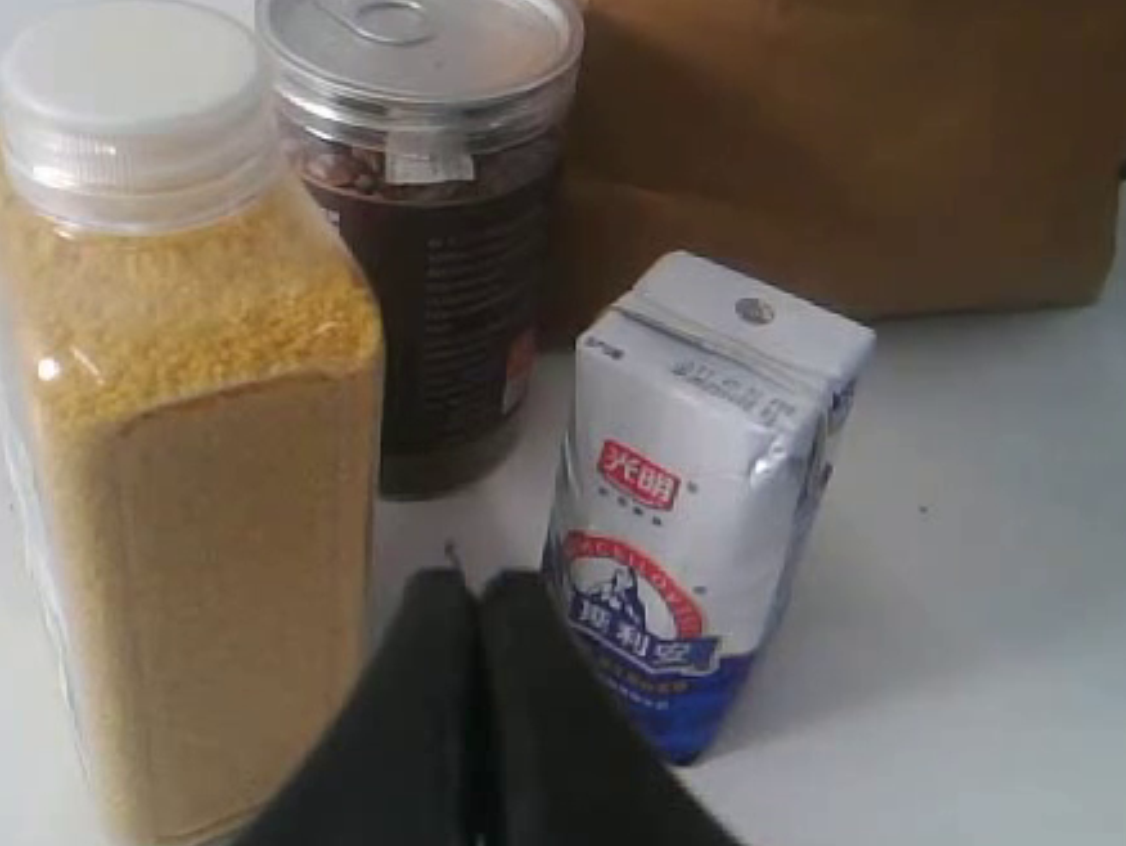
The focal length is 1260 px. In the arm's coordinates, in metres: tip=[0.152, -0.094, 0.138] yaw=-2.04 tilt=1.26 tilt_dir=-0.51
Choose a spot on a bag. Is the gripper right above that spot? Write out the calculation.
Bag: at (903, 1)
Where the gripper would land: below the image
Error right in the image ≈ 0.111 m
Error up in the image ≈ 0.222 m
Image right, in the arm's axes = (cos(yaw), sin(yaw)) = (cos(-2.04), sin(-2.04)) = (-0.452, -0.892)
Image up, in the arm's axes = (-sin(yaw), cos(yaw)) = (0.892, -0.452)
Move = error right · image right + error up · image up = 0.111 · (-0.452, -0.892) + 0.222 · (0.892, -0.452) = (0.148, -0.199) m
Goal = tip + move = (0.152, -0.094) + (0.148, -0.199) = (0.300, -0.293) m
Length of the move = √(0.148² + (-0.199)²) = 0.248 m
Lined up (within 0.02 m)? 0.248 ≥ 0.02, so no
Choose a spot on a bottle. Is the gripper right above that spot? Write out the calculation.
Bottle: at (183, 322)
Where the gripper would land: below the image
Error right in the image ≈ -0.039 m
Error up in the image ≈ 0.066 m
Image right, in the arm's axes = (cos(yaw), sin(yaw)) = (cos(-2.04), sin(-2.04)) = (-0.452, -0.892)
Image up, in the arm's axes = (-sin(yaw), cos(yaw)) = (0.892, -0.452)
Move = error right · image right + error up · image up = -0.039 · (-0.452, -0.892) + 0.066 · (0.892, -0.452) = (0.076, 0.005) m
Goal = tip + move = (0.152, -0.094) + (0.076, 0.005) = (0.228, -0.089) m
Length of the move = √(0.076² + 0.005²) = 0.076 m
Lined up (within 0.02 m)? 0.076 ≥ 0.02, so no
